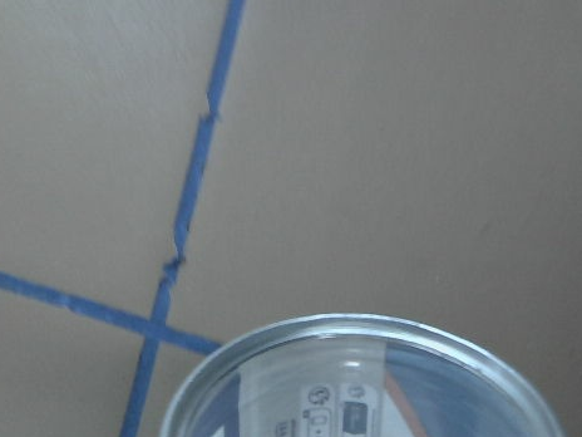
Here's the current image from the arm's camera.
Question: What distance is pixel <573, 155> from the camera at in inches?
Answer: 11.6

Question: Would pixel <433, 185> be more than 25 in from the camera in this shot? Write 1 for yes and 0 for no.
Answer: 0

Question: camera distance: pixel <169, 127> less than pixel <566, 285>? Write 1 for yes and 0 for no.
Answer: 0

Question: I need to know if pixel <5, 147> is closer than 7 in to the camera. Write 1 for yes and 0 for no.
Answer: 0

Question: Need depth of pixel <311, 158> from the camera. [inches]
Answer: 12.8

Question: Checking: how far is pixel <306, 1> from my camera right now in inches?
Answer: 12.8

